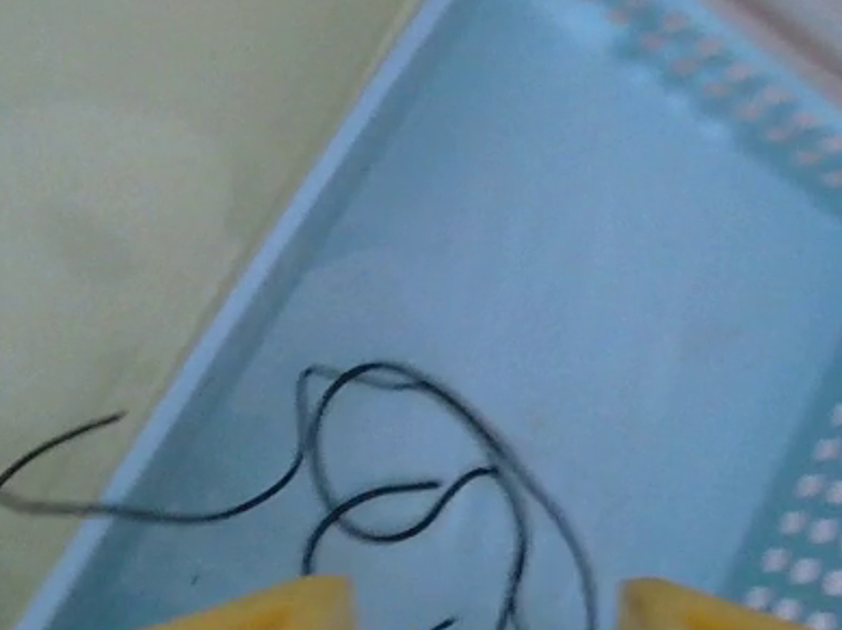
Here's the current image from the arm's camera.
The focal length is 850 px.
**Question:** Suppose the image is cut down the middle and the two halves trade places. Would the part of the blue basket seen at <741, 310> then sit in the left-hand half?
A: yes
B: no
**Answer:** A

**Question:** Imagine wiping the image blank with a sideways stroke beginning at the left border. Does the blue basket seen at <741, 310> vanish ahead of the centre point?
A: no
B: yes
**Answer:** A

